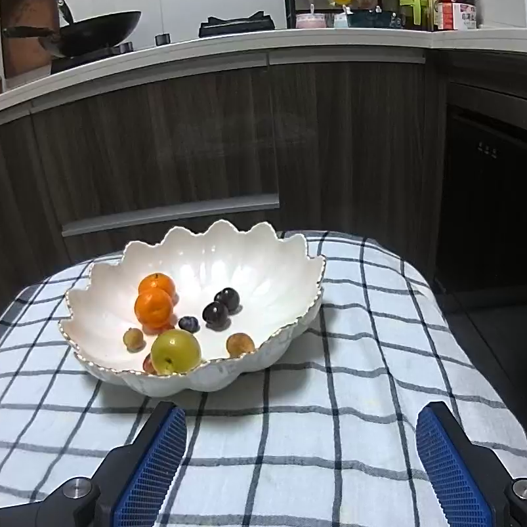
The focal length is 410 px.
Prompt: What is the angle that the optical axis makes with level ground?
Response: About 28 degrees.

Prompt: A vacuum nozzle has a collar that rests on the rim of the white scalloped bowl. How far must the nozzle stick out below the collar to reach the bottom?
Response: About 0.06 m.

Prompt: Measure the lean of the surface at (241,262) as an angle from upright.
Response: About 39 degrees.

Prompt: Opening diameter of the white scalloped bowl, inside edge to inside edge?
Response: About 0.27 m.

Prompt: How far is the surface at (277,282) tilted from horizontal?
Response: About 43 degrees.

